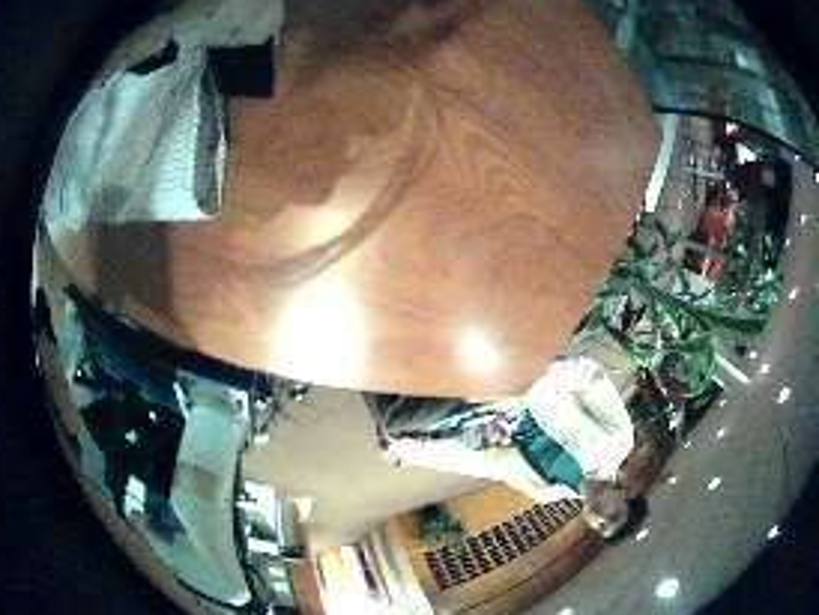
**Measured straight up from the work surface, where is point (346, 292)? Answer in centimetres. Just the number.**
0

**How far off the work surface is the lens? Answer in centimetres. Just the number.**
19

